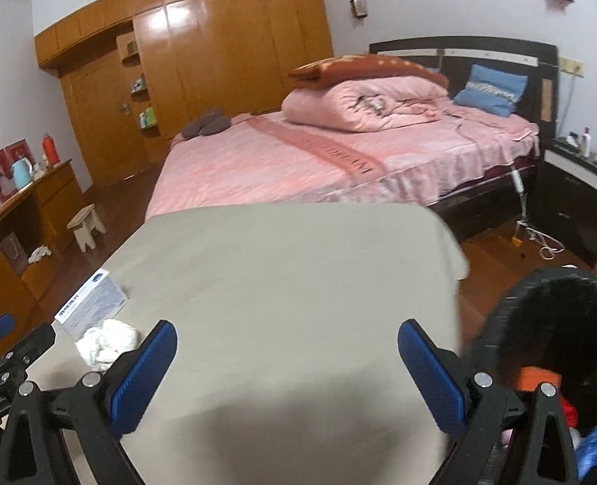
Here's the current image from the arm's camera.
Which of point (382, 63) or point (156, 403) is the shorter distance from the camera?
Point (156, 403) is the nearer one.
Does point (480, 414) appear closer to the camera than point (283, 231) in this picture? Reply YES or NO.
YES.
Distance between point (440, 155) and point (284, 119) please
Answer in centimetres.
It's about 110.3 cm.
